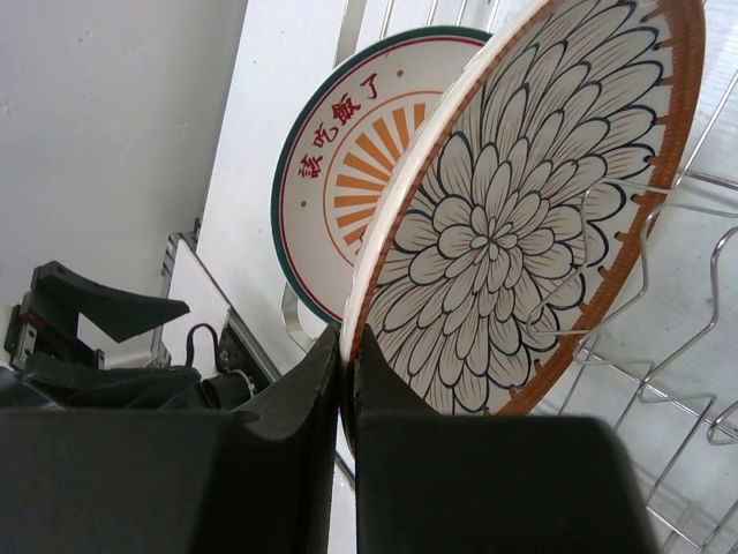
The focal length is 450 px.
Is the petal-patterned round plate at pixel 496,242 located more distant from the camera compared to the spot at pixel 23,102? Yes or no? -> No
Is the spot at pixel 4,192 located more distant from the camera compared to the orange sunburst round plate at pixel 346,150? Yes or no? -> Yes
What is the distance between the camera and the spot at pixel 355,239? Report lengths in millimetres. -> 249 mm
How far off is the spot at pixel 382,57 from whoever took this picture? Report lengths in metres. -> 0.203 m
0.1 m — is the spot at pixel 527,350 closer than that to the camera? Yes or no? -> No
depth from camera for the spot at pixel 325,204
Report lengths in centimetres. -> 23.2 cm
